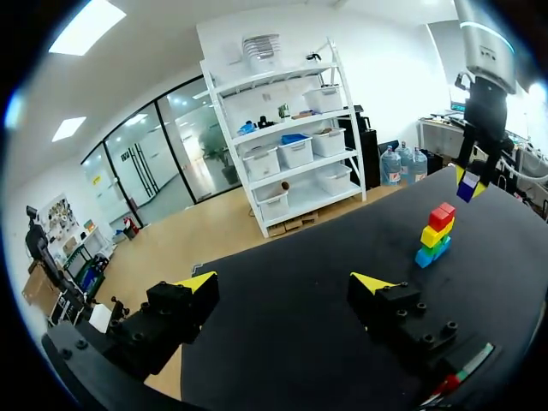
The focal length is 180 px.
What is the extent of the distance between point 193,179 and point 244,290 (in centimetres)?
313.8

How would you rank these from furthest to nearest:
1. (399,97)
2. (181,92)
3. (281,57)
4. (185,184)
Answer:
(185,184), (181,92), (399,97), (281,57)

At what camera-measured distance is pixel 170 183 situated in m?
2.923

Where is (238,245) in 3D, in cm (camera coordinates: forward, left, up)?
(179.2, 45.0, -37.0)

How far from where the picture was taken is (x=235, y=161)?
1399 millimetres

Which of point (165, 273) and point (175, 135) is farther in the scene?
point (175, 135)

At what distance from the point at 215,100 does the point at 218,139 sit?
1.759 m

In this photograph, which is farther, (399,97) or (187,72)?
(187,72)

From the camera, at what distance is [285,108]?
1389mm

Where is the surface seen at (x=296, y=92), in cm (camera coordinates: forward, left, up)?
(163.0, -15.4, 125.1)

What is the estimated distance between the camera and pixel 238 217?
89.93 inches

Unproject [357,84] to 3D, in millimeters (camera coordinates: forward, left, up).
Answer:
(1665, -913, 1518)

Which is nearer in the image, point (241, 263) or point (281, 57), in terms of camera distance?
point (241, 263)

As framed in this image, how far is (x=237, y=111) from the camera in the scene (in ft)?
5.297

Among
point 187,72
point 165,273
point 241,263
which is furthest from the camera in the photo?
point 187,72

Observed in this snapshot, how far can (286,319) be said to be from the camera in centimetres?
29.2

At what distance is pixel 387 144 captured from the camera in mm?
1985

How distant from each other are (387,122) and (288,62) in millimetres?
1576

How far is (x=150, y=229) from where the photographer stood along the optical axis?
111.38 inches

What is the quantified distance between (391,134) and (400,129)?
0.201 metres

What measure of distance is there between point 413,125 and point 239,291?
302.6 cm

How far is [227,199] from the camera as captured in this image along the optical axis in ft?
9.540

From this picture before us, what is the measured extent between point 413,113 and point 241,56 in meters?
2.443
